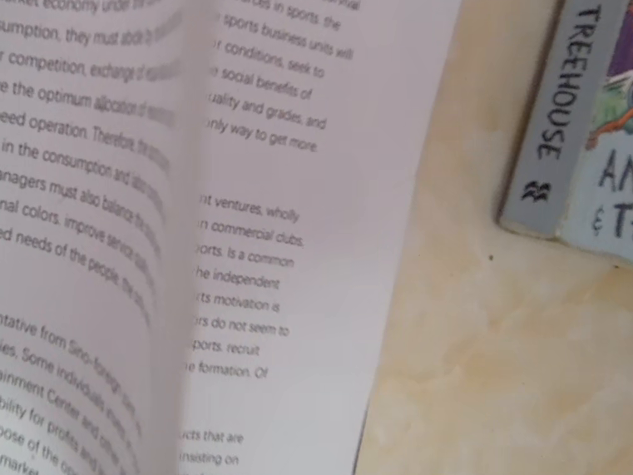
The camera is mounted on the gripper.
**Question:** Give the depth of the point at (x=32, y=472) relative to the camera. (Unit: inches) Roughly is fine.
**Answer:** It's about 5 in away.

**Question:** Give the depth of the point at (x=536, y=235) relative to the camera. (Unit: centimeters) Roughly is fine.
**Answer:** It's 21 cm away.

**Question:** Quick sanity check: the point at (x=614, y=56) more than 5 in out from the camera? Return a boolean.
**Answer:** True

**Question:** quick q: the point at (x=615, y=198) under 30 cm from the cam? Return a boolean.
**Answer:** True

